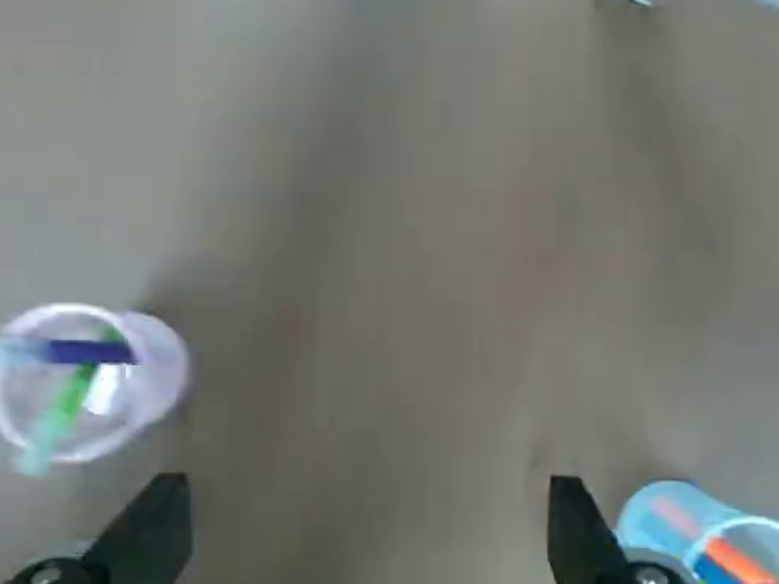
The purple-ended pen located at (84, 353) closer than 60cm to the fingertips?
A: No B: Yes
B

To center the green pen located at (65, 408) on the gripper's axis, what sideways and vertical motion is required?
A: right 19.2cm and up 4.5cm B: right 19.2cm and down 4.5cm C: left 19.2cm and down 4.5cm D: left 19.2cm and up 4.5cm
C

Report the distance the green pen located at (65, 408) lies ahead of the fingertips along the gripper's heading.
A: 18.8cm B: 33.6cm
A

